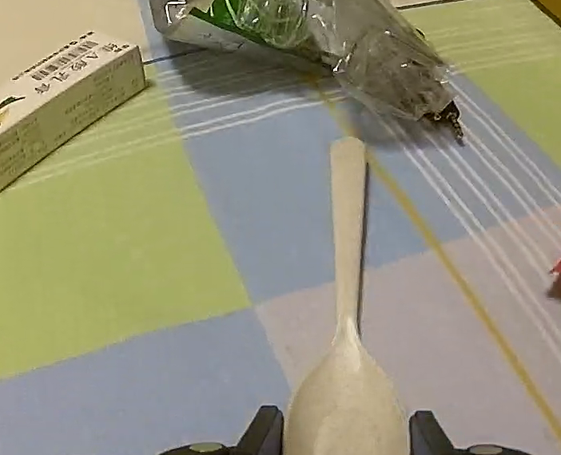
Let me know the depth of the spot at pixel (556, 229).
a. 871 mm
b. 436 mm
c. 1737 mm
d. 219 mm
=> d
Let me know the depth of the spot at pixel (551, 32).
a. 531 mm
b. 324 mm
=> b
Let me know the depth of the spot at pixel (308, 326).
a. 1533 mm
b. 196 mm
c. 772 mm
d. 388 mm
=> b
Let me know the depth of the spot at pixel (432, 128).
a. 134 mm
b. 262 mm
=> b
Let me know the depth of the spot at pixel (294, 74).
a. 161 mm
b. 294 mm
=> b
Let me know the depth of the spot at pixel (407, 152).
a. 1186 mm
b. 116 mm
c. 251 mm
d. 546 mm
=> c
